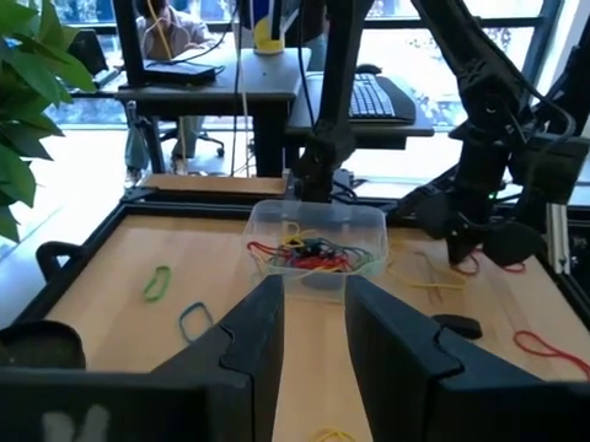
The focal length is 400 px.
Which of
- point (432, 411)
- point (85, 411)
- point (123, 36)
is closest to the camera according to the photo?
point (85, 411)

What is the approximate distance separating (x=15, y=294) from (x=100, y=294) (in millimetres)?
1690

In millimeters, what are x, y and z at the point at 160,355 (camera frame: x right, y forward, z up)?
(-165, 474, -165)

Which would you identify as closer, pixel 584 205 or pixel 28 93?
pixel 28 93

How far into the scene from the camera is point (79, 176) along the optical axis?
292.5 cm

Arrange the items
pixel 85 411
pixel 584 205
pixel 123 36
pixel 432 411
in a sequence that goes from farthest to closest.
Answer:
pixel 123 36 → pixel 584 205 → pixel 432 411 → pixel 85 411

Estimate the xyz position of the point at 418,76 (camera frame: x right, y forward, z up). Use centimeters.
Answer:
(102.3, 339.9, 120.5)

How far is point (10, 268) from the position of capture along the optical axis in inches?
79.07

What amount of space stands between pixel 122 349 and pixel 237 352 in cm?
48.4

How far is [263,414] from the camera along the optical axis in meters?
0.069

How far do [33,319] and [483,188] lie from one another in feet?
2.021

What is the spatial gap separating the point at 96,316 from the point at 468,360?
56.2 centimetres

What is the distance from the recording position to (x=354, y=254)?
0.628 m

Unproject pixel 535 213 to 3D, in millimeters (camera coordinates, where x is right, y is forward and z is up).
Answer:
(396, 683, 13)

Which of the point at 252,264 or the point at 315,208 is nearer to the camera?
the point at 252,264

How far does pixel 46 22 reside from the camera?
238mm

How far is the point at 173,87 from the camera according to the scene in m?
0.995

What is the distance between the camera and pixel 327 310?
545 mm

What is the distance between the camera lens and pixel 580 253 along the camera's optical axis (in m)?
0.712

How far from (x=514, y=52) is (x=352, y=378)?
11.584 feet

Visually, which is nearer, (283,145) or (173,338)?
(173,338)

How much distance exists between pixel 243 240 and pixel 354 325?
1.629ft

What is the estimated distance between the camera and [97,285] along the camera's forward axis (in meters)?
0.577
